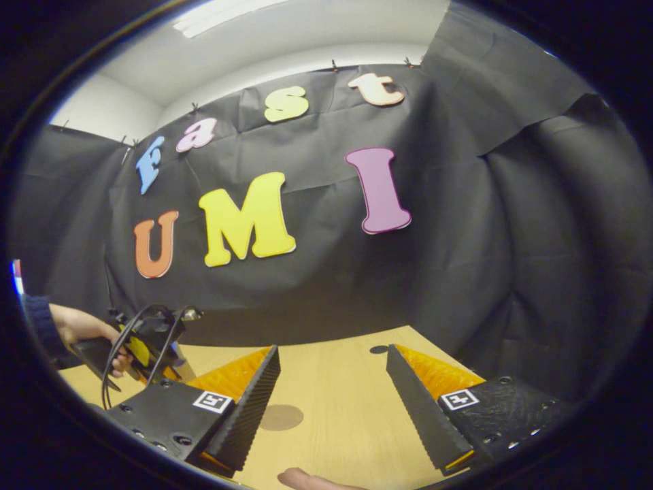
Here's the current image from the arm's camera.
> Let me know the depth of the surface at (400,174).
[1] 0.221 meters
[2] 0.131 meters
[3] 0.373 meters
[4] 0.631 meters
4
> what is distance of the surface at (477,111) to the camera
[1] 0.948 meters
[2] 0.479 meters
2
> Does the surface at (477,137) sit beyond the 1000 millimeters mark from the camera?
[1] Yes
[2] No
2
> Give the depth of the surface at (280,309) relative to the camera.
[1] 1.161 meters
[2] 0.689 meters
2
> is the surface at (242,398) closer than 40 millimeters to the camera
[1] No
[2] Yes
1
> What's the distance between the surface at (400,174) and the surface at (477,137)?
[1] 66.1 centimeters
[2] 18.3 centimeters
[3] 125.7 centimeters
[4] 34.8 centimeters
4
